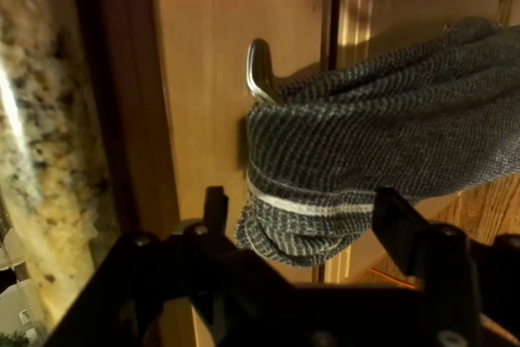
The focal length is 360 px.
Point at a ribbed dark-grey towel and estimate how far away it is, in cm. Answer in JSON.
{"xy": [421, 123], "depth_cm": 19.6}
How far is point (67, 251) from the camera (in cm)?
12.5
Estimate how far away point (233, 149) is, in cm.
18.7
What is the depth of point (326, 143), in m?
0.171
